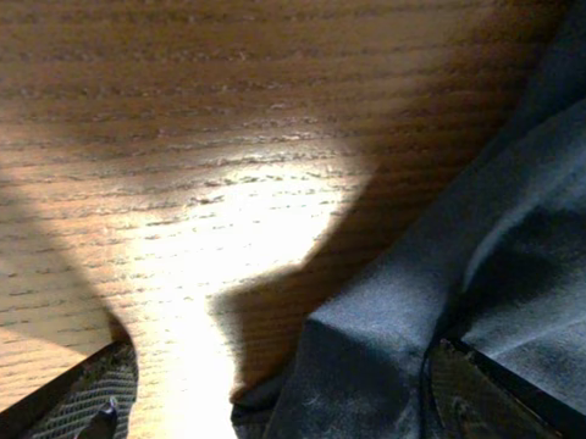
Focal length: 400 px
(1) In its own camera frame, must the tool tip rise or drop to point straight at the garment at (528, 268)?
Solution: up
(2) Give the horizontal offset in the image from the fingertips to the garment at (528, 268). Round it.
Solution: right by 5cm
(3) Range to the garment at (528, 268)? Round it.
Solution: 9cm
